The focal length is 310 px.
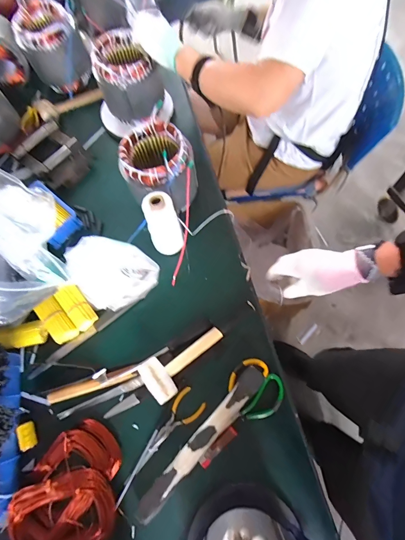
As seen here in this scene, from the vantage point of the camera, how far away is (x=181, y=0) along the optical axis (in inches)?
60.52

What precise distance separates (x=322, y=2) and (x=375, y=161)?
1148 millimetres

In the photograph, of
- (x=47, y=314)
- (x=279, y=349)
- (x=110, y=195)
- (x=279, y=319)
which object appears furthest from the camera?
(x=279, y=319)

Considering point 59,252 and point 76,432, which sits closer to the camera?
point 76,432

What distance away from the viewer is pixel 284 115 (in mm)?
861

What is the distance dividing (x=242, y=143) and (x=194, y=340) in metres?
0.679

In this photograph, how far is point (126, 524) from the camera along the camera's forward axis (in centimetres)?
56.2

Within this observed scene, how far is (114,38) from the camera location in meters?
0.765

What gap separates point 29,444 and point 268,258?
953 mm

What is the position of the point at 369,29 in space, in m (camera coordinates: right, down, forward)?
(0.379, -0.545, 0.708)

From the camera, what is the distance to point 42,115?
0.864 meters

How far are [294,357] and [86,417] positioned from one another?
0.953 meters

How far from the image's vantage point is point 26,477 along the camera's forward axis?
1.932ft

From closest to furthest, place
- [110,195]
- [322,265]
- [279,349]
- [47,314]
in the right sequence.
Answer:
[322,265], [47,314], [110,195], [279,349]

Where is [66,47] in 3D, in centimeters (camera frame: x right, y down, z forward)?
(-36.6, -60.0, 84.3)

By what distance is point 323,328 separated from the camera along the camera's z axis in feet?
4.588

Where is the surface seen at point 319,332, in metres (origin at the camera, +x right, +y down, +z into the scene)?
(0.522, 0.279, 1.395)

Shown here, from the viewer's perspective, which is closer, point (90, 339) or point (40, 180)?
point (90, 339)

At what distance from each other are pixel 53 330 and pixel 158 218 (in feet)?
1.053

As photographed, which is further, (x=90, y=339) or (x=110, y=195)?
(x=110, y=195)

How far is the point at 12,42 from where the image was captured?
86.3cm

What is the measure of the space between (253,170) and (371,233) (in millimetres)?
892

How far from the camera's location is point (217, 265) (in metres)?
0.701
